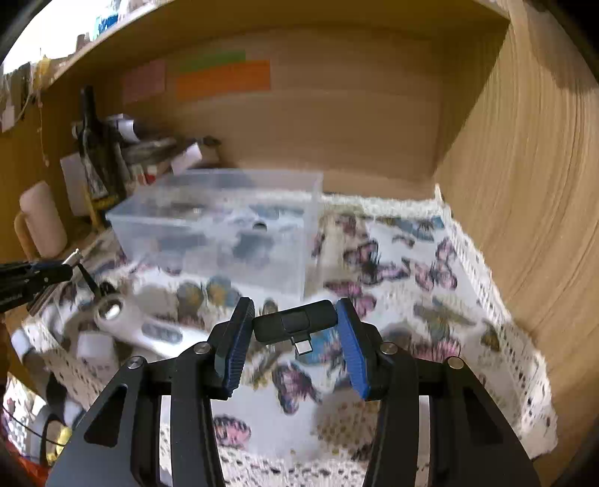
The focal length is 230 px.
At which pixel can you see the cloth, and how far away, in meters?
(431, 300), 0.207 meters

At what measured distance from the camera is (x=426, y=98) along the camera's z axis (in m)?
0.30

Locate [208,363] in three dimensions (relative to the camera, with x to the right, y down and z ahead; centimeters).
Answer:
(-3.0, 4.0, 6.9)

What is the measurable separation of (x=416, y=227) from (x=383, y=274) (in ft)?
0.44

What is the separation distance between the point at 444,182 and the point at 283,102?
320mm

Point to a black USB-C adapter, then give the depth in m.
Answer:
(294, 325), 0.111 m

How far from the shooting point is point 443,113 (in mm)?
297

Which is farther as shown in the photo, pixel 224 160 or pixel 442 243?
pixel 224 160

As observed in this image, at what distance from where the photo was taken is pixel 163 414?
0.369 feet

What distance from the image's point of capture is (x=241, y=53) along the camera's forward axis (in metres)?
0.31

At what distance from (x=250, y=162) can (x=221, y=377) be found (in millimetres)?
441

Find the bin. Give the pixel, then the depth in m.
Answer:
[225,232], 0.198 m

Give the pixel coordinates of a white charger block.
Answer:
(96, 348)

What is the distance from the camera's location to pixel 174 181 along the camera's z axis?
35.3 cm

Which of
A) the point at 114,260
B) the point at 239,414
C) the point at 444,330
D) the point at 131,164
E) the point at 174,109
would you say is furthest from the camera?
the point at 174,109

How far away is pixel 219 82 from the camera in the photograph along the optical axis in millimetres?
347

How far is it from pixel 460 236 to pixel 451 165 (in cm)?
13.1

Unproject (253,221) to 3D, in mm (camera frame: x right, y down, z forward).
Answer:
(-62, -41, 347)

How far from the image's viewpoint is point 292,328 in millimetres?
110

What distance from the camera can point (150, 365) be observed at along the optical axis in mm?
66

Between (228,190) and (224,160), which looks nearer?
(228,190)
